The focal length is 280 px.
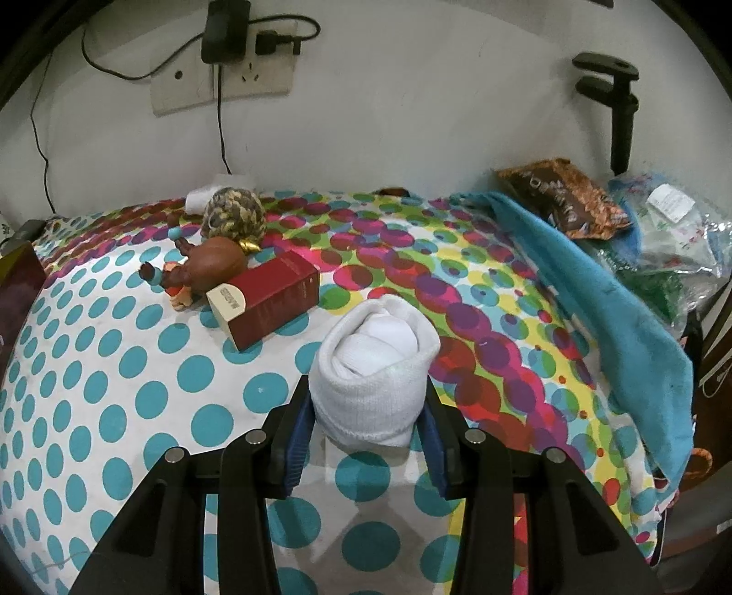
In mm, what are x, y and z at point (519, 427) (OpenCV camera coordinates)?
(85, 64, 129)

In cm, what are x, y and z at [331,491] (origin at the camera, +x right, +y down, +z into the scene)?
(-1.5, 7.8, 10.3)

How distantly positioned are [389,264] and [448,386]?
4.10 inches

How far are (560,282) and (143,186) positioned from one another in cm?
48.3

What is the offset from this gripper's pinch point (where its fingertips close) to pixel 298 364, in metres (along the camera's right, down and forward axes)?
(-0.037, -0.008, 0.017)

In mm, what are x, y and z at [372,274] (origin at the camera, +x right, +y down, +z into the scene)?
(5, -26, 202)

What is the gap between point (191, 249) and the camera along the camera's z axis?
0.504 feet

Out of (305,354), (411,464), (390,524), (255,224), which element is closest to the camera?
(390,524)

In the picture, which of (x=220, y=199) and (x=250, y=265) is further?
(x=250, y=265)

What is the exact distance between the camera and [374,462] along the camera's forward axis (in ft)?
0.374

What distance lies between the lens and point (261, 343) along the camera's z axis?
0.501 ft

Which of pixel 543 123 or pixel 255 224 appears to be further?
pixel 543 123

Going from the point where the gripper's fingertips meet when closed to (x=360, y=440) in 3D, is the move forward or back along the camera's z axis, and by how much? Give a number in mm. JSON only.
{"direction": "back", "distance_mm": 45}

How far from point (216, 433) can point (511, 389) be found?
0.530 ft

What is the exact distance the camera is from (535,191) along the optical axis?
233 millimetres

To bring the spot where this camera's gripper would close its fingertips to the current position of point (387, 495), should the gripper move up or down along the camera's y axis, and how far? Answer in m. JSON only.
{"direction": "down", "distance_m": 0.044}

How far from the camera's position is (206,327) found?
155 millimetres

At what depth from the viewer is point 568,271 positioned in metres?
0.183

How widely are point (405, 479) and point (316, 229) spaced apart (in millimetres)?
203

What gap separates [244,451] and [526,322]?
0.195 meters

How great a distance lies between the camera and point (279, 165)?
0.271 metres

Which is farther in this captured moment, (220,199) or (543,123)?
(543,123)

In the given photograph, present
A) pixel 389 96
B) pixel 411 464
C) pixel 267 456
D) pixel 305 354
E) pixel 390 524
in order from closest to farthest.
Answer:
pixel 267 456
pixel 390 524
pixel 411 464
pixel 305 354
pixel 389 96

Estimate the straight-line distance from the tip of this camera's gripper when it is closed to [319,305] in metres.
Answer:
0.069

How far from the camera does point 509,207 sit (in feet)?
0.803

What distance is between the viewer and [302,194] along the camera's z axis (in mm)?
284

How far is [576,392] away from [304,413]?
0.172 metres
